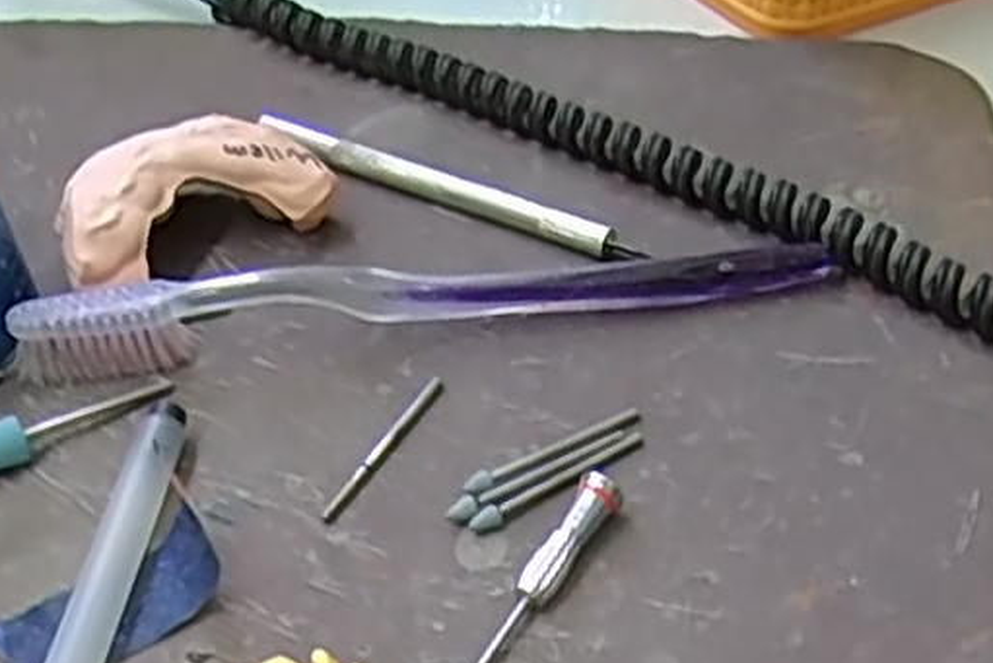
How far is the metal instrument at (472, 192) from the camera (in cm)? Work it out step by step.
Edge pixels: (260, 123), (643, 253)
Real span parallel to the image plane ≈ 10.8 cm
Span in the image = √((643 - 260)² + (253 - 123)²) = 404 px
Focal length ≈ 1180 px
Depth = focal length × real span / span in the image = 1180 × 10.8 / 404 = 31.5 cm
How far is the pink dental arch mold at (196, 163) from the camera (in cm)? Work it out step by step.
Edge pixels: (62, 253), (333, 172)
Real span parallel to the image plane ≈ 7.1 cm
Span in the image = √((333 - 62)² + (253 - 172)²) = 283 px
Depth = focal length × real span / span in the image = 1180 × 7.1 / 283 = 29.6 cm
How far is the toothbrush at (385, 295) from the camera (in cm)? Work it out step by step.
Edge pixels: (18, 348), (820, 248)
Real span parallel to the image plane ≈ 18.7 cm
Span in the image = √((820 - 18)² + (348 - 248)²) = 808 px
Depth = focal length × real span / span in the image = 1180 × 18.7 / 808 = 27.3 cm
